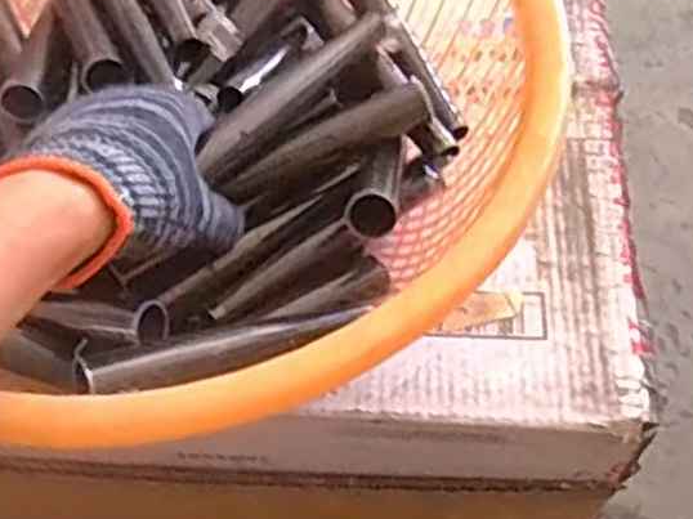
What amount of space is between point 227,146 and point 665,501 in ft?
1.633

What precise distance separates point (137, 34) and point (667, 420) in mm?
541

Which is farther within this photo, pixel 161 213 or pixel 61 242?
pixel 161 213

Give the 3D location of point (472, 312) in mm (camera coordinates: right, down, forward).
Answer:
(68, 29, 503)

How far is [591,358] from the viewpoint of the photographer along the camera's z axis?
485 mm

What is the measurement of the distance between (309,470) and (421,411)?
91mm

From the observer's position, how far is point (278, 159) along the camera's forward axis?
0.463m

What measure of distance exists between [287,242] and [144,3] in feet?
0.518

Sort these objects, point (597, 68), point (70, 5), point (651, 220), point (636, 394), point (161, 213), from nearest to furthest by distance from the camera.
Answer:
point (161, 213) < point (636, 394) < point (70, 5) < point (597, 68) < point (651, 220)

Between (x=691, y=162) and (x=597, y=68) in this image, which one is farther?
(x=691, y=162)

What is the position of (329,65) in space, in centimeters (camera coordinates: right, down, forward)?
(-0.9, -10.0, 47.9)

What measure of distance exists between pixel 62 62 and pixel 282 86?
134 millimetres

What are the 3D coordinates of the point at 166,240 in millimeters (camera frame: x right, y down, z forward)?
(-74, -8, 376)

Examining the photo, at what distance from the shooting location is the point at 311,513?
738 millimetres

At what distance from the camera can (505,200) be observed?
389mm

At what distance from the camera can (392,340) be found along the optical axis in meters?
0.351

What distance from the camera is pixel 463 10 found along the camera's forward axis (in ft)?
1.689

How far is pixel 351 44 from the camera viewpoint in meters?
0.486

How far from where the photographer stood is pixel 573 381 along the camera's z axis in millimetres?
478

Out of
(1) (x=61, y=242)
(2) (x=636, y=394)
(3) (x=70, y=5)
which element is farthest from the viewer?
(3) (x=70, y=5)

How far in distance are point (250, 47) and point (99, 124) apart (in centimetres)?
15.9

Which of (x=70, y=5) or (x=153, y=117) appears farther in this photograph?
(x=70, y=5)

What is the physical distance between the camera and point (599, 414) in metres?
0.468
